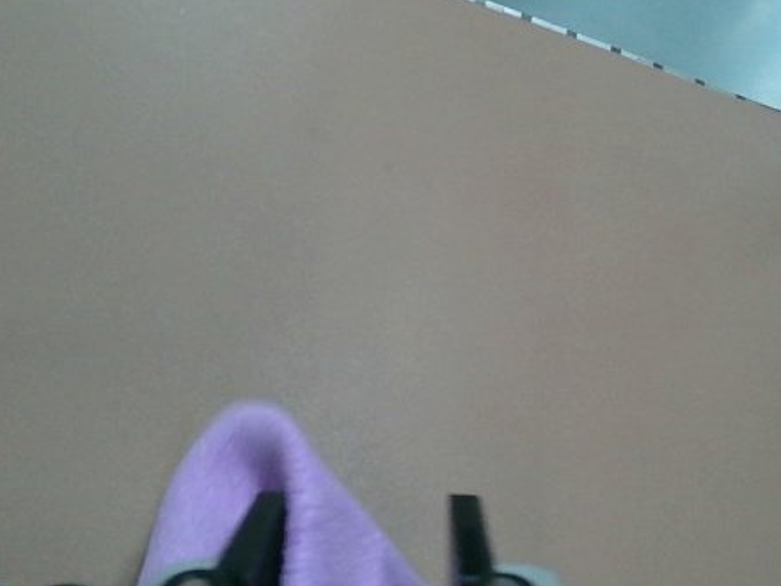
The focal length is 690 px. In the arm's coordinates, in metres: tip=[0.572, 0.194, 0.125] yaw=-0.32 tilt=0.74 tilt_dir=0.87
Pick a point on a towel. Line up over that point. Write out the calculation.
Towel: at (327, 572)
Spot straight below the gripper: (367, 557)
Error right in the image ≈ -0.011 m
Error up in the image ≈ -0.006 m
Image right, in the arm's axes = (cos(yaw), sin(yaw)) = (cos(-0.32), sin(-0.32)) = (0.949, -0.315)
Image up, in the arm's axes = (-sin(yaw), cos(yaw)) = (0.315, 0.949)
Move = error right * image right + error up * image up = -0.011 * (0.949, -0.315) + (-0.006) * (0.315, 0.949) = (-0.012, -0.002) m
Goal = tip + move = (0.572, 0.194) + (-0.012, -0.002) = (0.560, 0.192) m
Length of the move = sqrt((-0.012)^2 + (-0.002)^2) = 0.012 m
Lined up to begin with (within 0.02 m)? 0.012 < 0.02, so yes
